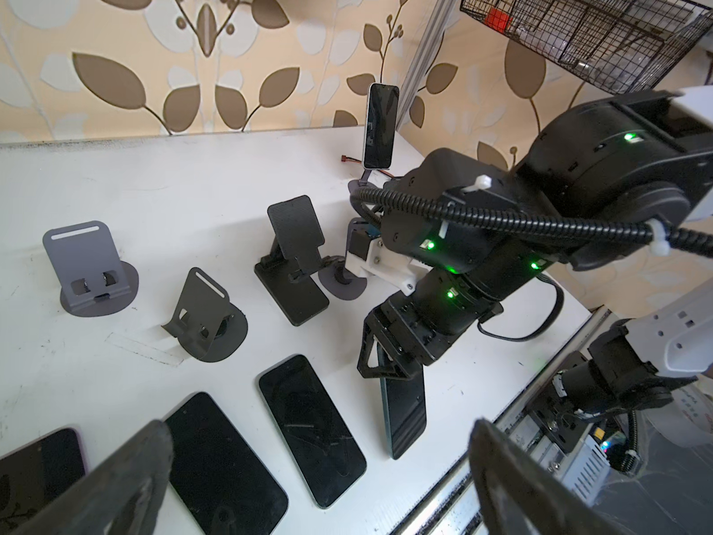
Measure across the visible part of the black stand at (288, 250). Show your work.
Real span ≈ 16.0 cm
Endpoints: (285, 201), (294, 325)
Apparent span = √((294 - 285)² + (325 - 201)²) = 124 px
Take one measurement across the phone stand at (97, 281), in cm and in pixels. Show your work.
Real span ≈ 11.0 cm
Endpoints: (80, 224), (107, 315)
Apparent span = √((107 - 80)² + (315 - 224)²) = 95 px
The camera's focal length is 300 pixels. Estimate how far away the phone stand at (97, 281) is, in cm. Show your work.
Depth = focal length · real span / apparent span = 300 · 11.0 / 95 = 34.7 cm
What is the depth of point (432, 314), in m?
0.27
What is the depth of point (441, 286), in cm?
25.8
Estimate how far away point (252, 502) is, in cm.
29.2
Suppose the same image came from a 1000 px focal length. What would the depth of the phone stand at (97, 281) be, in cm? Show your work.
Depth = focal length · real span / apparent span = 1000 · 11.0 / 95 = 115.8 cm
